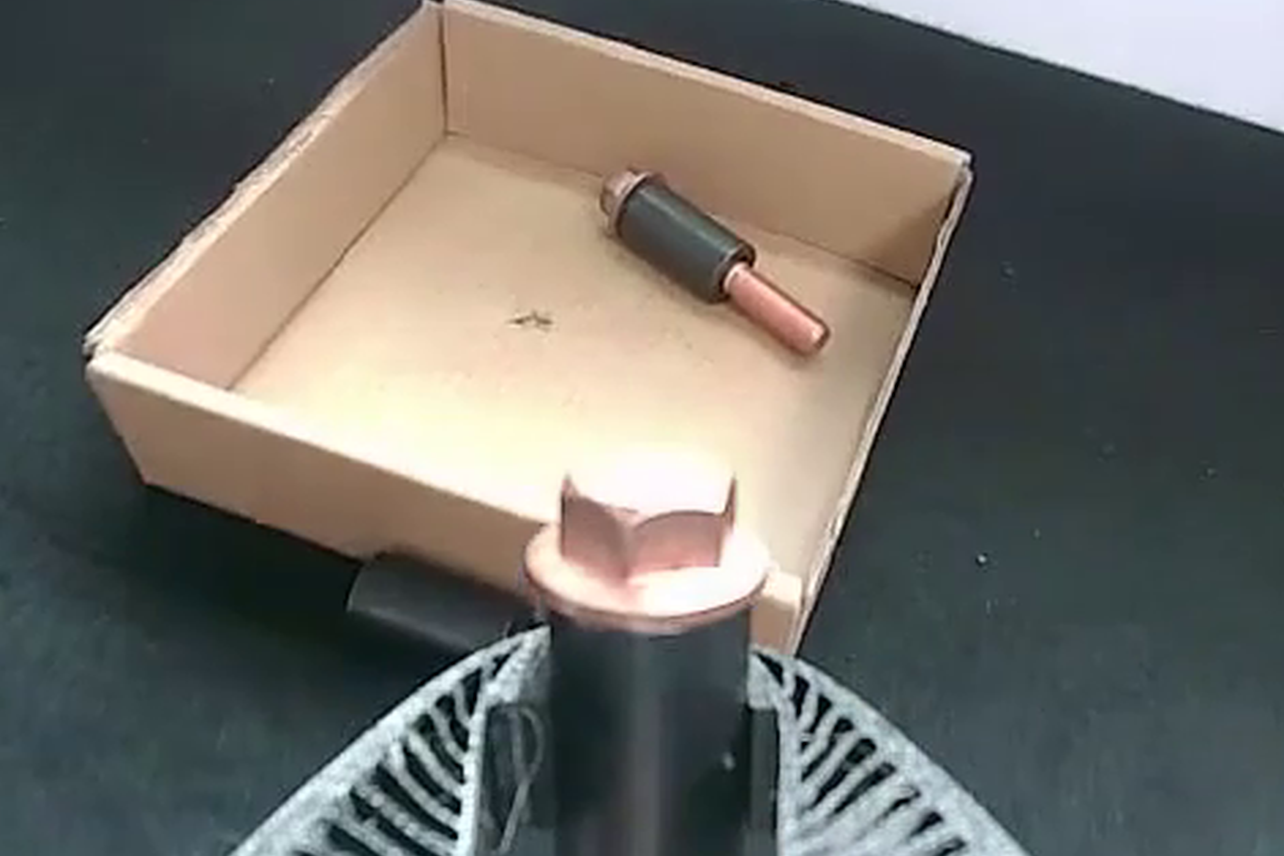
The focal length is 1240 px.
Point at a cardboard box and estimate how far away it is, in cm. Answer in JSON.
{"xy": [369, 464], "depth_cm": 25.1}
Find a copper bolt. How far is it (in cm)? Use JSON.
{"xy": [647, 541], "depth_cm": 10.6}
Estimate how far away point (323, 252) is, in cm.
32.8
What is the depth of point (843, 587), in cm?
29.1
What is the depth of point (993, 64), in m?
0.440
